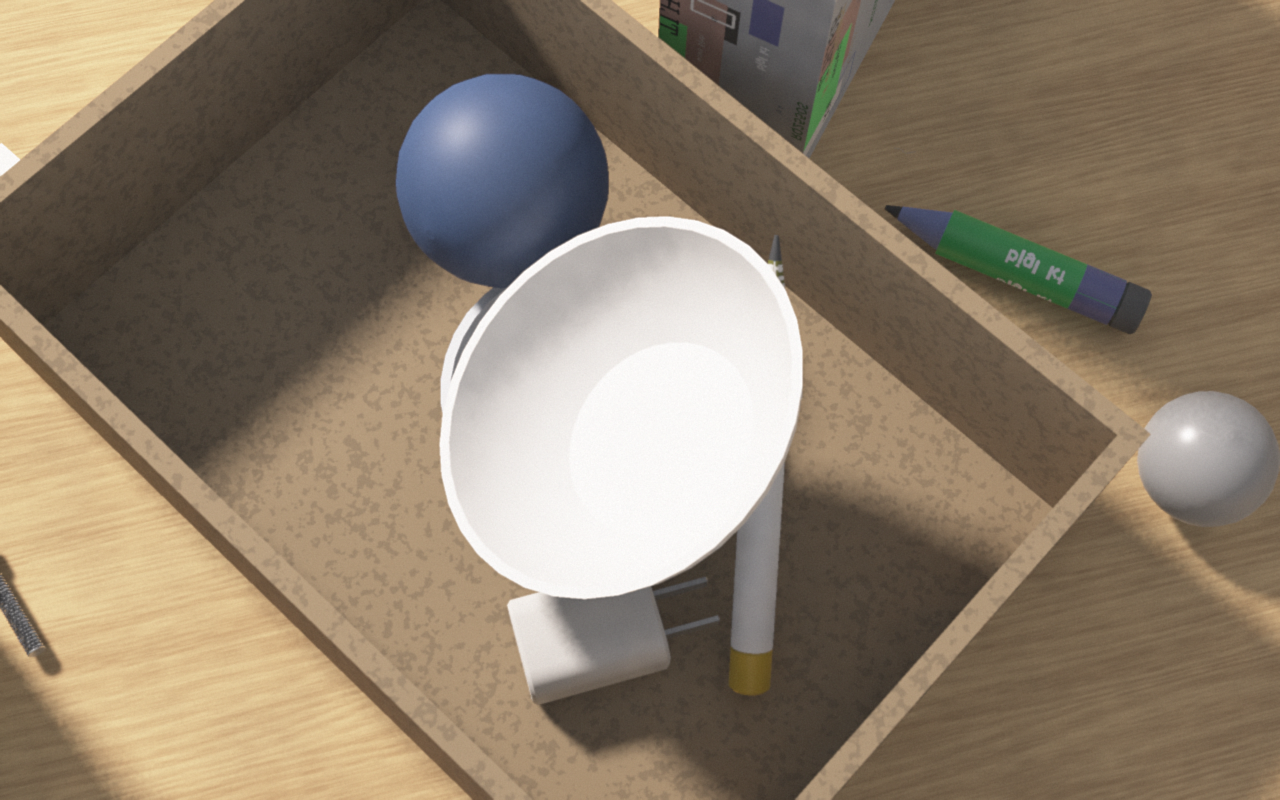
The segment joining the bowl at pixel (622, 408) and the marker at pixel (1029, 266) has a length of 153 mm.
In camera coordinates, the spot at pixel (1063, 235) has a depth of 599 mm.
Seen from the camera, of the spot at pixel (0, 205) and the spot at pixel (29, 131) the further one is the spot at pixel (29, 131).
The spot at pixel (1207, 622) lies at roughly 550 mm from the camera.
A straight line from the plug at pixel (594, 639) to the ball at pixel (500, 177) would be 140 mm long.
